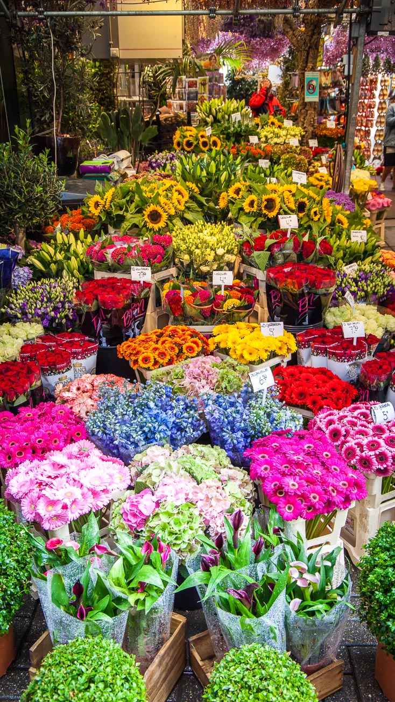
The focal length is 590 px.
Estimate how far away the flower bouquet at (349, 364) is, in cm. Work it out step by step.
Opposite edges: (350, 338), (350, 383)
True size ≈ 23.4 cm
Size in pixels = 383 - 338 = 45 px
Distance from the camera = focal length * true size / size in pixels = 590 * 23.4 / 45 = 306.8 cm
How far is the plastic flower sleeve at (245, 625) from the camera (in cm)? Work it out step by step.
Opposite edges: (261, 563), (261, 644)
True size ≈ 22.7 cm
Size in pixels = 644 - 563 = 81 px
Distance from the camera = focal length * true size / size in pixels = 590 * 22.7 / 81 = 165.3 cm
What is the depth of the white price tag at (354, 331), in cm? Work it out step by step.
Opposite edges: (342, 330), (364, 330)
True size ≈ 11.8 cm
Size in pixels = 364 - 342 = 22 px
Distance from the camera = focal length * true size / size in pixels = 590 * 11.8 / 22 = 316.5 cm
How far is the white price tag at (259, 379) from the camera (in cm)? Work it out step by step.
Opposite edges: (250, 383), (273, 376)
True size ≈ 10.3 cm
Size in pixels = sqrt((273 - 250)^2 + (383 - 376)^2) = 24 px
Distance from the camera = focal length * true size / size in pixels = 590 * 10.3 / 24 = 253.2 cm
